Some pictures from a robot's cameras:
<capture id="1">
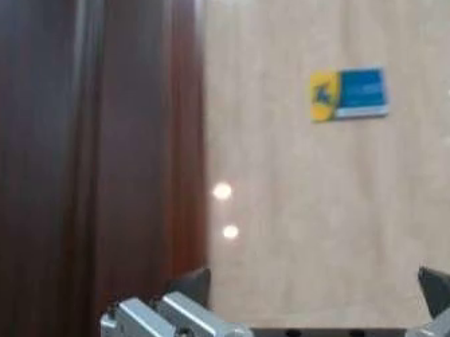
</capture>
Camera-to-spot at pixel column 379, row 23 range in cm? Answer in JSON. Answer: {"answer_cm": 65.3}
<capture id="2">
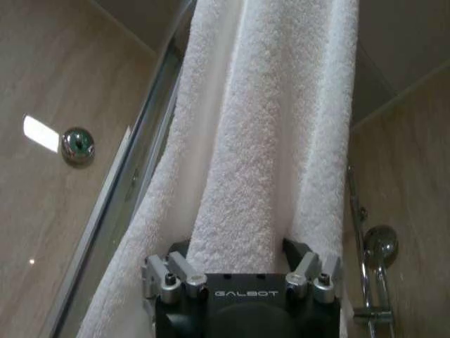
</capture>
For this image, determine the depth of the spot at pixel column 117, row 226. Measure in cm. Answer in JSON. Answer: {"answer_cm": 32.0}
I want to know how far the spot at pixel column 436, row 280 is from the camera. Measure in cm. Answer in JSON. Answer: {"answer_cm": 64.7}
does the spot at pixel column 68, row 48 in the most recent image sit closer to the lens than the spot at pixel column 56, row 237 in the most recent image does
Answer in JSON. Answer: {"answer": false}
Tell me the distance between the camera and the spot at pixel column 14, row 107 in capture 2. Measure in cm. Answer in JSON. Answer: {"answer_cm": 66.7}
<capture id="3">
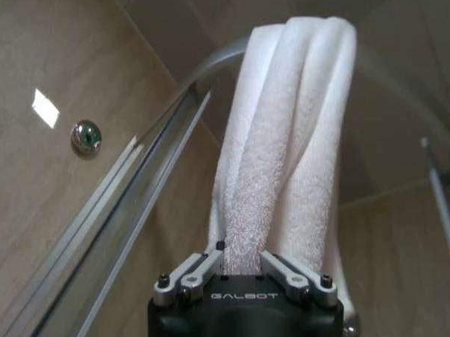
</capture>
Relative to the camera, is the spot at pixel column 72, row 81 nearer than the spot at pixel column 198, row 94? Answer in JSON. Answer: {"answer": false}
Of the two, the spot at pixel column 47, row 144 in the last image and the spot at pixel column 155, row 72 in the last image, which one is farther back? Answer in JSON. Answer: {"answer": "spot at pixel column 155, row 72 in the last image"}
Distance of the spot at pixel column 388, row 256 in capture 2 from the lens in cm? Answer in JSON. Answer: {"answer_cm": 74.5}
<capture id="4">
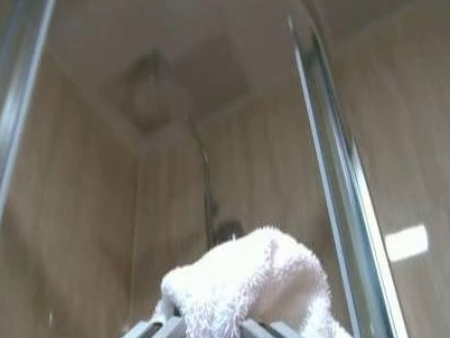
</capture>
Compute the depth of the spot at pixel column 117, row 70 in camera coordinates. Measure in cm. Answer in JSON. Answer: {"answer_cm": 125.1}
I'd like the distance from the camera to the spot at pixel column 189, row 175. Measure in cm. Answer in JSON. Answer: {"answer_cm": 141.7}
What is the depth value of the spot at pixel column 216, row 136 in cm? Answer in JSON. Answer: {"answer_cm": 145.9}
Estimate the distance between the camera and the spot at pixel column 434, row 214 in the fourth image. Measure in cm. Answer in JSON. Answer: {"answer_cm": 90.0}
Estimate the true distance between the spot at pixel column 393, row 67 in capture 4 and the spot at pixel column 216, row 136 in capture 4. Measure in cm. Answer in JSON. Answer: {"answer_cm": 63.0}
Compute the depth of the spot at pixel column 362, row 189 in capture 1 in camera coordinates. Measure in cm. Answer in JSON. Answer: {"answer_cm": 58.9}
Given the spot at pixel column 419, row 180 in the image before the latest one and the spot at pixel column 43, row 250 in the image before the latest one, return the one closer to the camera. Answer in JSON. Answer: {"answer": "spot at pixel column 43, row 250 in the image before the latest one"}
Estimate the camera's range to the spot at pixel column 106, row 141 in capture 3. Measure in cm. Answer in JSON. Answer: {"answer_cm": 87.2}
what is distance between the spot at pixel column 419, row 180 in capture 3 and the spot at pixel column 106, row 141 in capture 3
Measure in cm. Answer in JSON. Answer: {"answer_cm": 119.0}
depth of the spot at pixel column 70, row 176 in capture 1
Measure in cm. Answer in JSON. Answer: {"answer_cm": 67.1}
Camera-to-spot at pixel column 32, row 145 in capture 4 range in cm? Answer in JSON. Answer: {"answer_cm": 108.5}
